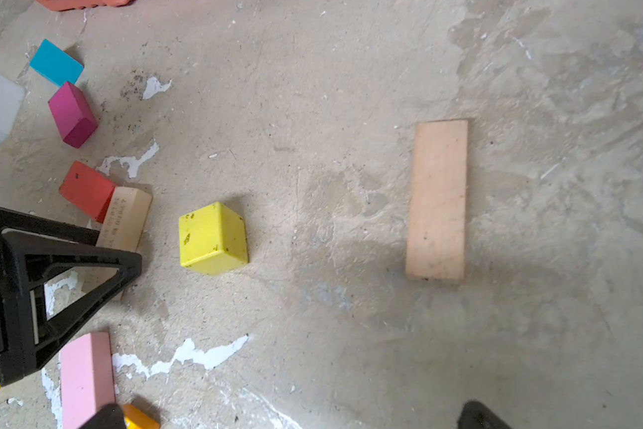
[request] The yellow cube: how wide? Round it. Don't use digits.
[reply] four centimetres
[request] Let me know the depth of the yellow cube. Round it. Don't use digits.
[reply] eighteen centimetres
